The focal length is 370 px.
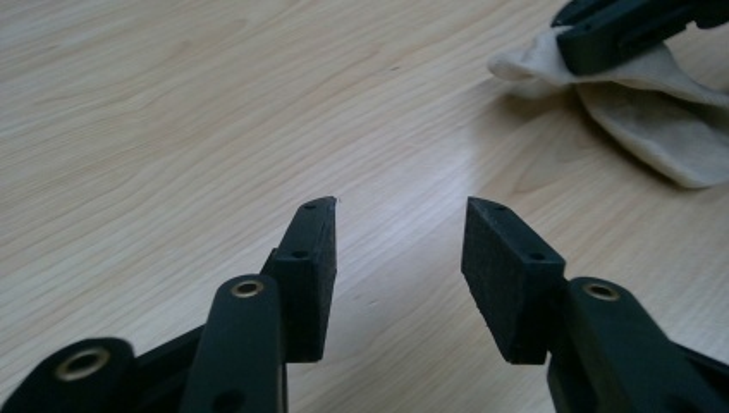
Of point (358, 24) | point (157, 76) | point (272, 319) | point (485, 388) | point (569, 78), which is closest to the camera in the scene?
point (272, 319)

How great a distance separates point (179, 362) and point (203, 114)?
182 millimetres

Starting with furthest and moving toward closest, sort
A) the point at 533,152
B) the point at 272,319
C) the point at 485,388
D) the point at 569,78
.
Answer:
1. the point at 533,152
2. the point at 569,78
3. the point at 485,388
4. the point at 272,319

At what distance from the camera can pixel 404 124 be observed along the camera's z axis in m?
0.204

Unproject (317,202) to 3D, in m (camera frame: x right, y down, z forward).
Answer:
(-0.013, -0.001, 0.104)

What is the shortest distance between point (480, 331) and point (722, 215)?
12.3cm

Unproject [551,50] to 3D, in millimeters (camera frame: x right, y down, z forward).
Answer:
(79, -66, 157)

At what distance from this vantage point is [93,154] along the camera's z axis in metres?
0.203

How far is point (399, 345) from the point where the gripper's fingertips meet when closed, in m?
0.053

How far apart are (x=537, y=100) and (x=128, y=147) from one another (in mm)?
230

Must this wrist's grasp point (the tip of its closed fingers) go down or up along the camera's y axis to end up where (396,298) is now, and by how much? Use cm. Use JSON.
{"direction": "down", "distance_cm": 3.0}

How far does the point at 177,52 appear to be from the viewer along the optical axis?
0.251 meters

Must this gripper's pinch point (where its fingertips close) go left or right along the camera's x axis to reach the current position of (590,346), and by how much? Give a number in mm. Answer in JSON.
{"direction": "right", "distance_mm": 26}

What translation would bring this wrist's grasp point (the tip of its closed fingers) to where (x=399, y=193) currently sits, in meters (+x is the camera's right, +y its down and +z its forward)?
(0.007, -0.014, 0.066)

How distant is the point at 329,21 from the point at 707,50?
0.778 feet

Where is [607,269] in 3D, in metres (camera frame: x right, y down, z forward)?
(0.100, 0.026, 0.153)

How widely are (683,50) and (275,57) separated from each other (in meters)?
0.252

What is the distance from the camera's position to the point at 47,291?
161 millimetres

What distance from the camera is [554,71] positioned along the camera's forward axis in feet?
0.520

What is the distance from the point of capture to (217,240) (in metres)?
0.171

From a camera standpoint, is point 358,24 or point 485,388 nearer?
point 485,388

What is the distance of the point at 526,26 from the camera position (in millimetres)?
247

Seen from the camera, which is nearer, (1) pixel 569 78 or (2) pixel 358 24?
(1) pixel 569 78

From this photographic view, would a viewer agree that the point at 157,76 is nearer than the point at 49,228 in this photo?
No

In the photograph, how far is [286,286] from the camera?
7.5cm

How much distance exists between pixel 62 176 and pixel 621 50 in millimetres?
269

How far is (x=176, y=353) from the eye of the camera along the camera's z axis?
0.065m
